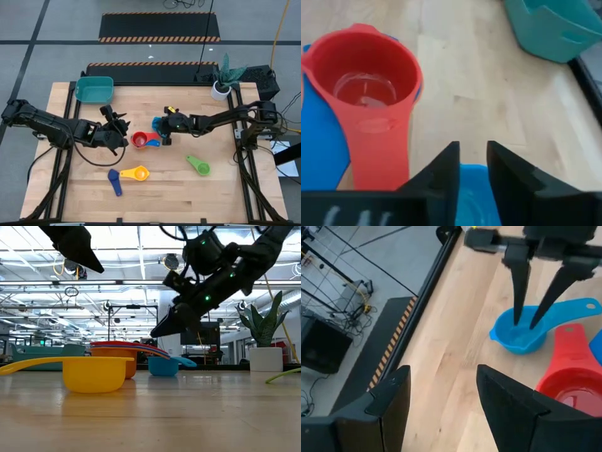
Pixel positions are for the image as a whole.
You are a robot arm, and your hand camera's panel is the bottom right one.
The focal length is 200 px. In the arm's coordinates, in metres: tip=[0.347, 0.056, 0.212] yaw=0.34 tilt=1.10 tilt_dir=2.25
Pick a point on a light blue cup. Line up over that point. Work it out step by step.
Light blue cup: at (518, 339)
Spot straight below the gripper: (529, 445)
Offset right in the image ≈ 0.029 m (measured in the arm's xy plane; from this camera angle, the point appears left of the landing spot)
Offset up in the image ≈ 0.153 m
Image right, in the arm's axes = (cos(yaw), sin(yaw)) = (cos(0.34), sin(0.34)) = (0.943, 0.333)
Image up, in the arm's axes = (-sin(yaw), cos(yaw)) = (-0.333, 0.943)
Move = offset right * image right + offset up * image up = 0.029 * (0.943, 0.333) + 0.153 * (-0.333, 0.943) = (-0.024, 0.154) m
Goal = tip + move = (0.347, 0.056) + (-0.024, 0.154) = (0.323, 0.210) m
Length of the move = sqrt((-0.024)^2 + 0.154^2) = 0.156 m
Lined up already (within 0.02 m)? 0.156 >= 0.02, so no
